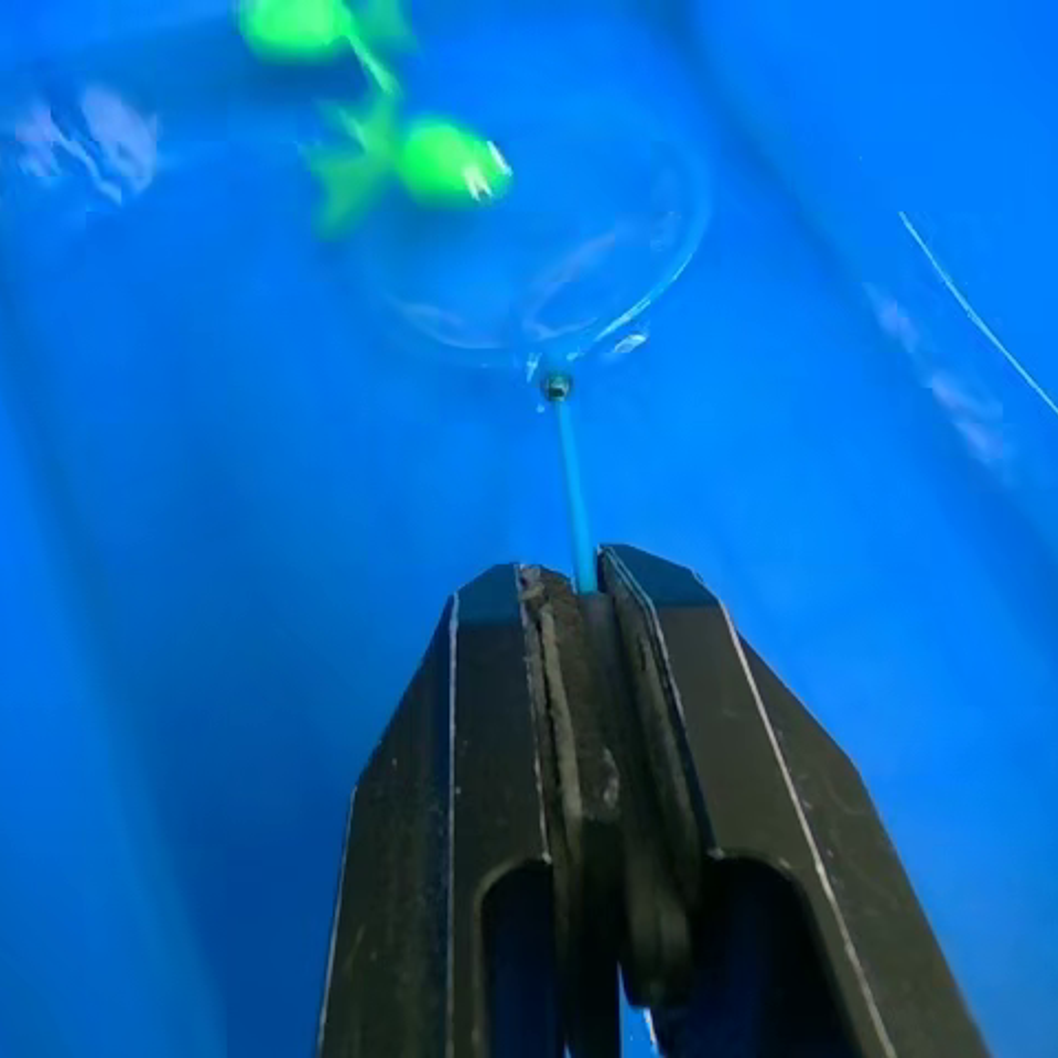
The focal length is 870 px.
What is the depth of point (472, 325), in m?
0.16
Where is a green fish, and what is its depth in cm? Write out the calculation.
Location: (433, 162)
Edge pixels: (316, 174), (486, 139)
Size in the image = √((486 - 316)² + (174 - 139)²) = 174 px
Actual size ≈ 3.5 cm
Depth = focal length · actual size / size in the image = 870 · 3.5 / 174 = 17.5 cm
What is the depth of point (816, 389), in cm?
16.4
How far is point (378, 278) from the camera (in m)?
0.17
